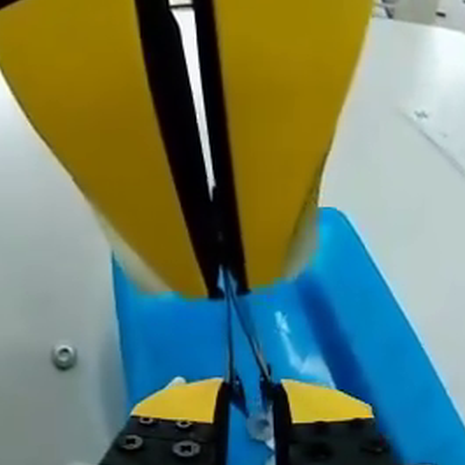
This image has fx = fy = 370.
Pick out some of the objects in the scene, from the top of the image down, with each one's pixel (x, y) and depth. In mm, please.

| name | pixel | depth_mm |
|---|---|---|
| metal nut | [64, 355] | 175 |
| metal nut | [258, 427] | 157 |

